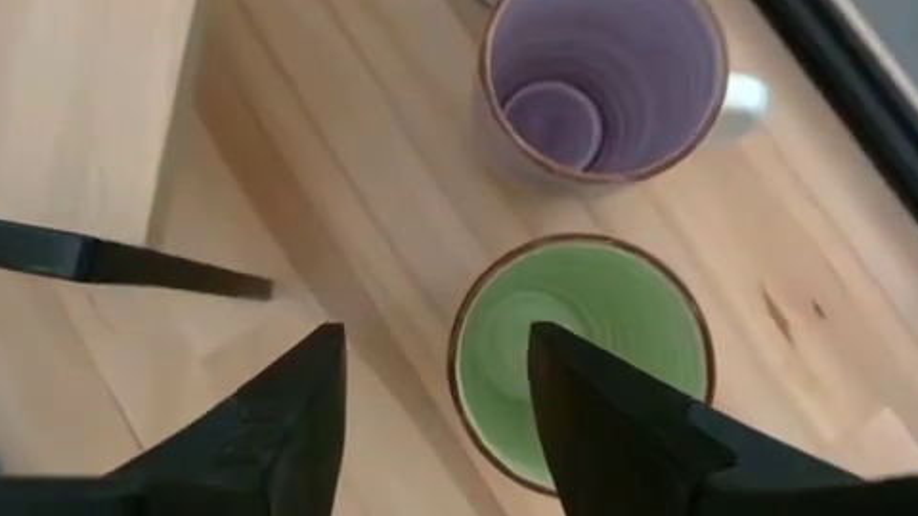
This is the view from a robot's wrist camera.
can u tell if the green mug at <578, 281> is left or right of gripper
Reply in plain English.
From what I can see, right.
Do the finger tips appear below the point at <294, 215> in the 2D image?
Yes.
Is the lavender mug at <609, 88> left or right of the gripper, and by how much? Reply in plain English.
For the lavender mug at <609, 88>: 9.5 centimetres to the right.
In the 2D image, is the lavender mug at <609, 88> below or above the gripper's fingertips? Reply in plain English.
The lavender mug at <609, 88> appears above the gripper's fingertips in the 2D image.
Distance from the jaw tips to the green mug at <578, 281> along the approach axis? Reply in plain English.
Approx. 13.9 centimetres.
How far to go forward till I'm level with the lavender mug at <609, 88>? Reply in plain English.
About 20.3 centimetres, forward only.
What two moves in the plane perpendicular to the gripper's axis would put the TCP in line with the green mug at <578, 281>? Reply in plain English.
The sideways and vertical offset from the gripper's axis to the green mug at <578, 281> is 7.0 centimetres to the right and 5.2 centimetres down.
